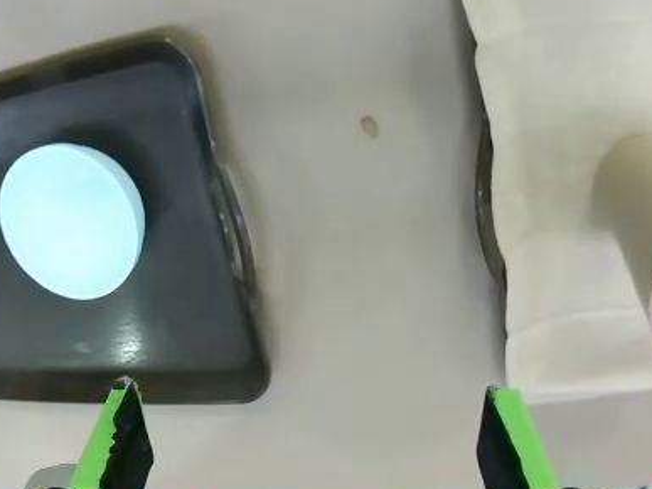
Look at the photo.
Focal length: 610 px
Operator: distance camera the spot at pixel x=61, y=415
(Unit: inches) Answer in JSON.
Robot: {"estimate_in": 21.9}
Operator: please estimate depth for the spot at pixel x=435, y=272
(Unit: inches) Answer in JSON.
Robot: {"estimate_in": 17.1}
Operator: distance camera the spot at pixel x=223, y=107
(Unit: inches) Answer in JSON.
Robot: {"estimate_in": 16.0}
